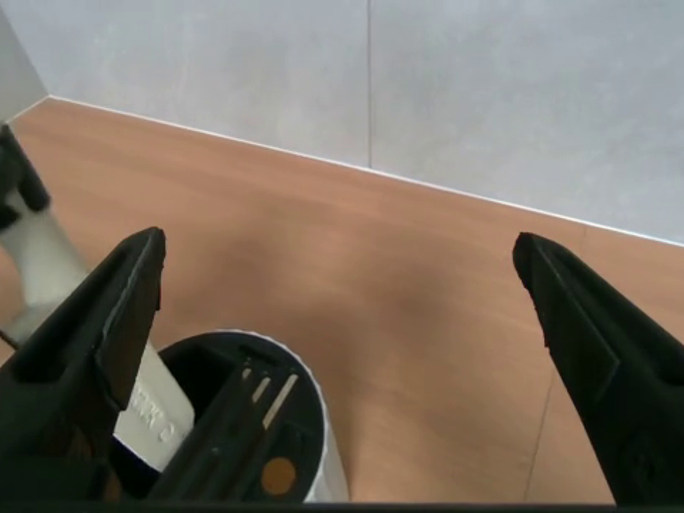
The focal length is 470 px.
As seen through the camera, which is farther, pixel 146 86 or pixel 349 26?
pixel 146 86

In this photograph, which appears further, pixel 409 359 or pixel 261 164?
pixel 261 164

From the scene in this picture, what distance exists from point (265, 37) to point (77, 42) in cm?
44.9

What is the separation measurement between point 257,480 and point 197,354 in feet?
0.307

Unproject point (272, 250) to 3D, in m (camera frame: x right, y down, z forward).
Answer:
(-0.099, -0.009, 0.657)

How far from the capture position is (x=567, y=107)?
1.819 ft

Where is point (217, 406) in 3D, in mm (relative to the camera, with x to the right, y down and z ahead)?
(-77, 92, 280)

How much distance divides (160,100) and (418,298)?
2.125ft

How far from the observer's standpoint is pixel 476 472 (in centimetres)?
43.9

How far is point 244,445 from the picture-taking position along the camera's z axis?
0.264 metres

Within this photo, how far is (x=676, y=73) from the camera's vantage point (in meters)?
0.485

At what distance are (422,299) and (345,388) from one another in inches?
5.88

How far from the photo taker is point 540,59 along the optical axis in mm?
529

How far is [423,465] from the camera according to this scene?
1.461 ft

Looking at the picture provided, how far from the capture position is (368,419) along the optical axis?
477 mm

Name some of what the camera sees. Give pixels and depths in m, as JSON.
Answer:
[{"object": "holder", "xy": [231, 426], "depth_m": 0.272}]

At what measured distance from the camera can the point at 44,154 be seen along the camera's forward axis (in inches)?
34.86
